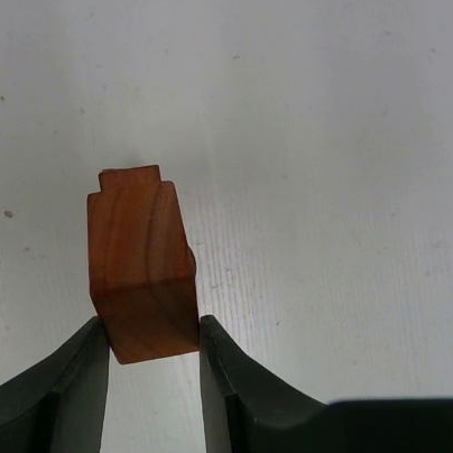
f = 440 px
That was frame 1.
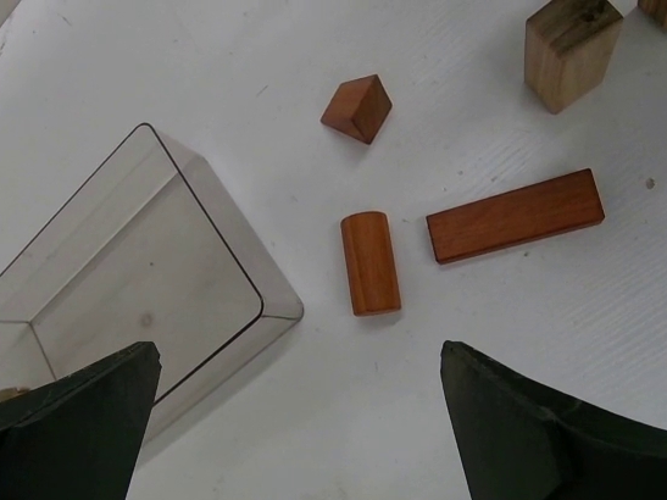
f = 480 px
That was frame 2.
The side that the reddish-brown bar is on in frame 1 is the left.
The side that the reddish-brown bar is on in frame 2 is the right.
